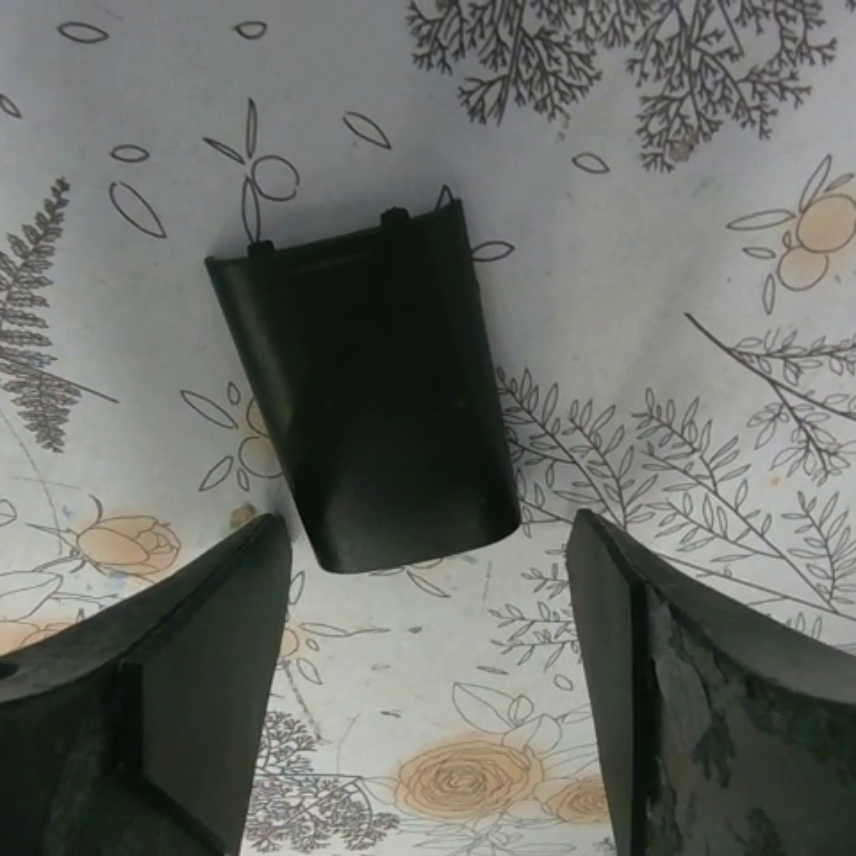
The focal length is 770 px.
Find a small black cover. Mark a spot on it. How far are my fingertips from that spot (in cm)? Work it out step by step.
Where the fingertips would meet: at (427, 531), depth ≈ 14.9 cm
Small black cover: at (353, 307), depth ≈ 11.6 cm
Ahead = object depth − fingertip depth = 11.6 − 14.9 = -3.3 cm
Right of the fingertips ≈ -1.1 cm
Down from the fingertips ≈ -3.8 cm
Total distance = √(ahead² + right² + down²) = √((-3.3)² + (-1.1)² + (-3.8)²) = 5.2 cm
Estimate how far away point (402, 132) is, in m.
0.11
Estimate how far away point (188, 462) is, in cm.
14.0
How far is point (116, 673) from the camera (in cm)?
7.6
